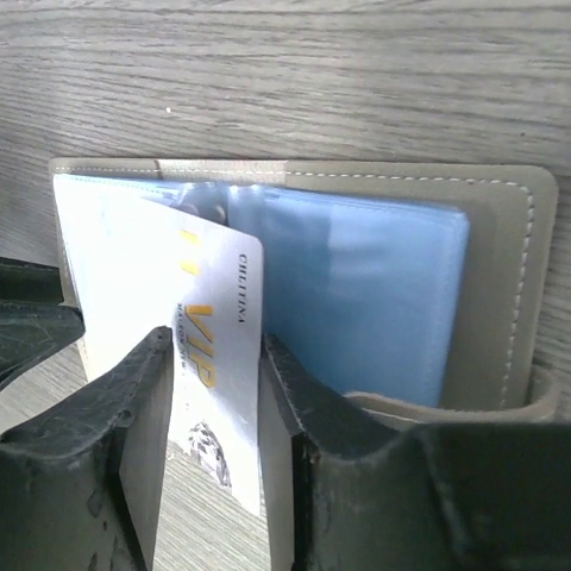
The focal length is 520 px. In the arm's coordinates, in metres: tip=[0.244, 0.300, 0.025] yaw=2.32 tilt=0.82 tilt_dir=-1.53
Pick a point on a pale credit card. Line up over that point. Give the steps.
Pale credit card: at (165, 268)
Where the gripper would land: (212, 345)
Gap right in the picture ≈ -0.021 m
Gap up in the picture ≈ 0.019 m
Picture right, in the arm's axes = (cos(yaw), sin(yaw)) = (cos(2.32), sin(2.32)) = (-0.681, 0.732)
Picture up, in the arm's axes = (-sin(yaw), cos(yaw)) = (-0.732, -0.681)
Move = gap right × picture right + gap up × picture up = -0.021 × (-0.681, 0.732) + 0.019 × (-0.732, -0.681) = (0.000, -0.028) m
Target = tip + move = (0.244, 0.300) + (0.000, -0.028) = (0.244, 0.272) m
Length of the move = √(0.000² + (-0.028)²) = 0.028 m
Lined up to begin with (within 0.02 m)? 0.028 ≥ 0.02, so no
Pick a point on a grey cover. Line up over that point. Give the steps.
Grey cover: at (504, 195)
Where the gripper would land: (212, 345)
Gap right in the picture ≈ 0.065 m
Gap up in the picture ≈ 0.050 m
Picture right, in the arm's axes = (cos(yaw), sin(yaw)) = (cos(2.32), sin(2.32)) = (-0.681, 0.732)
Picture up, in the arm's axes = (-sin(yaw), cos(yaw)) = (-0.732, -0.681)
Move = gap right × picture right + gap up × picture up = 0.065 × (-0.681, 0.732) + 0.050 × (-0.732, -0.681) = (-0.081, 0.014) m
Target = tip + move = (0.244, 0.300) + (-0.081, 0.014) = (0.163, 0.314) m
Length of the move = √((-0.081)² + 0.014²) = 0.082 m
Lined up to begin with (within 0.02 m)? 0.082 ≥ 0.02, so no
